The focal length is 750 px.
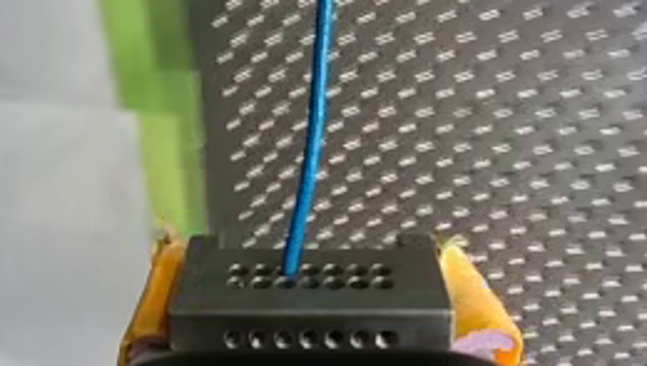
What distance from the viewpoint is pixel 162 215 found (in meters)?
0.472

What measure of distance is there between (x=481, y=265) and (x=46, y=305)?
320 millimetres

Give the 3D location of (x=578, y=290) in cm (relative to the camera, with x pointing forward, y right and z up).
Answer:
(42.7, 14.3, -6.0)

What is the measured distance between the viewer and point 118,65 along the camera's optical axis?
42.7 cm

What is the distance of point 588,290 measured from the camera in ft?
1.397

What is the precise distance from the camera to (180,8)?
40.1 centimetres

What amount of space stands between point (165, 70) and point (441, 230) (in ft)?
0.595

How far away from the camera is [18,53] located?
1.447ft

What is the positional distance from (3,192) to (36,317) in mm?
110

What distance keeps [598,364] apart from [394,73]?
0.213m

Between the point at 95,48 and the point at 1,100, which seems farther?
the point at 1,100

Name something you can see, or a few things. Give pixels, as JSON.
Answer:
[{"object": "connector", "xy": [314, 287]}]

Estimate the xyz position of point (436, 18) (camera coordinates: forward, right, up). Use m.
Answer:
(0.371, 0.056, 0.081)

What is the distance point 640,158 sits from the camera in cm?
38.2

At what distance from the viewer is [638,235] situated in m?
0.405

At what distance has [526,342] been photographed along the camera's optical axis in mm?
452

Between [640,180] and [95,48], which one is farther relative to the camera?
[95,48]

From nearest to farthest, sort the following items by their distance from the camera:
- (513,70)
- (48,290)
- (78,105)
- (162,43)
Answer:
1. (513,70)
2. (162,43)
3. (78,105)
4. (48,290)
